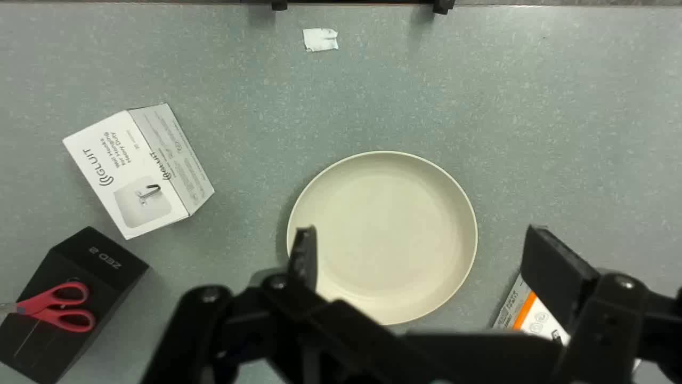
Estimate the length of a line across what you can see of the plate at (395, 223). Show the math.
Physical span: about 25.7 cm
Edges: (300, 193), (469, 272)
Apparent span = sqrt((469 - 300)^2 + (272 - 193)^2) = 187 px
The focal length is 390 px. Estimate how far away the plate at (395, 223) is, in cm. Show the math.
Depth = focal length * physical span / apparent span = 390 * 25.7 / 187 = 53.6 cm
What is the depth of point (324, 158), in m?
0.52
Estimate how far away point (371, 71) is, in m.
0.49
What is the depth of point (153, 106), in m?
0.47
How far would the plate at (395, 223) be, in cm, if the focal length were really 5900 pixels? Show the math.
Depth = focal length * physical span / apparent span = 5900 * 25.7 / 187 = 810.9 cm
